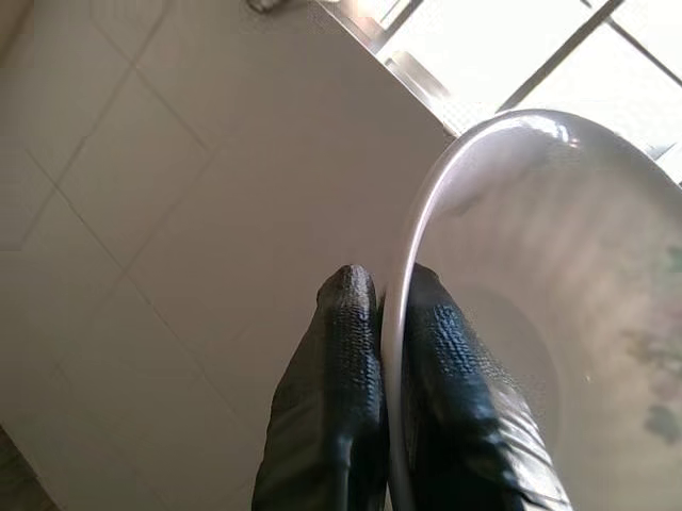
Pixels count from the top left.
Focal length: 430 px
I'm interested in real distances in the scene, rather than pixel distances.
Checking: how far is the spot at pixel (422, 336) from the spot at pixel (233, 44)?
About 22.0 inches
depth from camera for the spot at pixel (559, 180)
About 5.4 inches
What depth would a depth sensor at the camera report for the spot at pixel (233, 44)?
About 21.0 inches
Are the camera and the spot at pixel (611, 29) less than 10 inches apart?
No
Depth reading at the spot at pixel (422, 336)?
About 2.6 inches
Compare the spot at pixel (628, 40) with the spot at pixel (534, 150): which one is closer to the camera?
The spot at pixel (534, 150)
